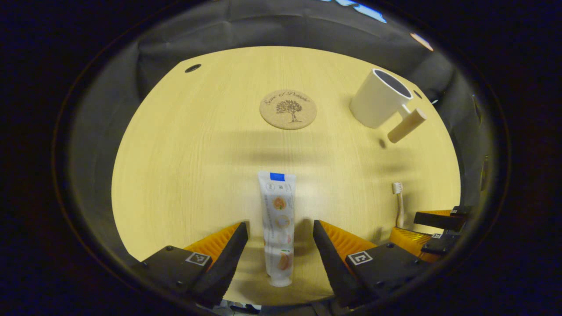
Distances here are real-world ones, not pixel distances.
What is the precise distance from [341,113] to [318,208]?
0.587 ft

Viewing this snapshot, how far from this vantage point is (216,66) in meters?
0.239

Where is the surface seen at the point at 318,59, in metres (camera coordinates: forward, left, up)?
(0.270, -0.098, 0.314)

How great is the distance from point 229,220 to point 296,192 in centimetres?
9.0

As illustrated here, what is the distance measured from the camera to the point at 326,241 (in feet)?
0.306

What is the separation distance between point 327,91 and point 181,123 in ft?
0.889

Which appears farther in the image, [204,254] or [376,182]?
[376,182]

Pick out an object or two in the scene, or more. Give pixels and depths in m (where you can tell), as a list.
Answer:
- desktop [184, 166]: 0.164 m
- toothpaste [277, 220]

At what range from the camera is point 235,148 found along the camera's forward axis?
0.583 ft

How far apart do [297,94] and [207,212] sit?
0.814 ft

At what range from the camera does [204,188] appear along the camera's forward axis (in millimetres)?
158

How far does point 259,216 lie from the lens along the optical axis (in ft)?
0.506

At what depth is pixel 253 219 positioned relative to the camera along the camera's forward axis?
153 millimetres

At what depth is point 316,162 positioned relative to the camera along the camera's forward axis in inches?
7.13

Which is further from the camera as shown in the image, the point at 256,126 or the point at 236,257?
the point at 256,126

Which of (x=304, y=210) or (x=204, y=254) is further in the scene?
(x=304, y=210)

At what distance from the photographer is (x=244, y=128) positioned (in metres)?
0.188

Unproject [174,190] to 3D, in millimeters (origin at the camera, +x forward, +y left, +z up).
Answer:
(152, 151, -44)
